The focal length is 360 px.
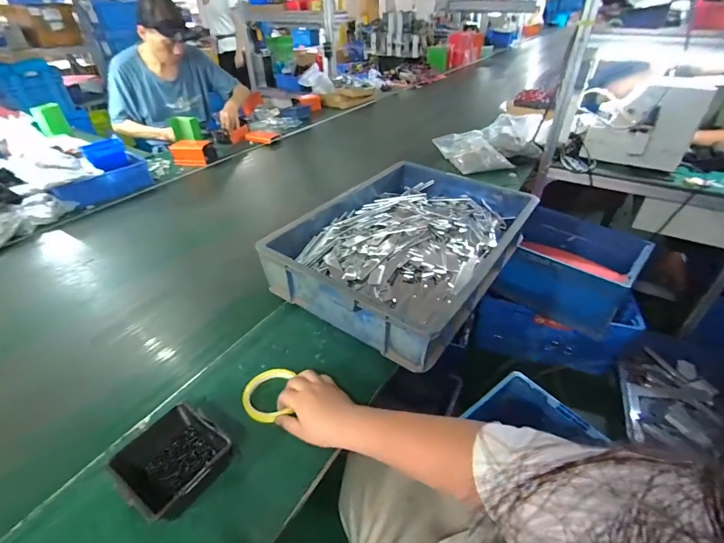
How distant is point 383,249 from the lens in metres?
0.814

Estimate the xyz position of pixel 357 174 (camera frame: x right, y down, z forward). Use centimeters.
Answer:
(-2.8, -69.0, 256.9)

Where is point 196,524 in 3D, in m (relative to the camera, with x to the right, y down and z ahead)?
(-0.216, 0.329, 0.480)

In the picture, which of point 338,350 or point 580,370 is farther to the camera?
point 580,370

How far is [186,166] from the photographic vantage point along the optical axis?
1444 mm

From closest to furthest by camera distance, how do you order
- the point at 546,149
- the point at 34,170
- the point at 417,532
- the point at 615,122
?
the point at 417,532 < the point at 34,170 < the point at 615,122 < the point at 546,149

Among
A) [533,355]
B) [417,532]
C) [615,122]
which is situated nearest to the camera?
[417,532]

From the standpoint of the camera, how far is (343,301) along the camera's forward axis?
660 mm

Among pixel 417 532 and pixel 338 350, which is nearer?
pixel 417 532

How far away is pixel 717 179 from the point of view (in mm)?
1232

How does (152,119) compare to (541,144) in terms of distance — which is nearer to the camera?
(541,144)

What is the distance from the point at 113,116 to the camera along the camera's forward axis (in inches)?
69.07

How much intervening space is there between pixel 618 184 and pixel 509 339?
78.0 cm

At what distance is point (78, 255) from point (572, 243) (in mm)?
1830

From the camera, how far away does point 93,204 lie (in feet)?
3.843

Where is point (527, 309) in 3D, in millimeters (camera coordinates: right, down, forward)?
(726, 164, 1580)

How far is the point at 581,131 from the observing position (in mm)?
1422

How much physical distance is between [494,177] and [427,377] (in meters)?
0.821

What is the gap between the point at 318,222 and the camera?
87.3 centimetres

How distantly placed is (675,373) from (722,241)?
550 millimetres

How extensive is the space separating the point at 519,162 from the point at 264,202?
1.461 metres

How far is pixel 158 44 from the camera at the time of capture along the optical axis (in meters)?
1.507

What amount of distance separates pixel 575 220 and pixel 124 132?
211.7 cm
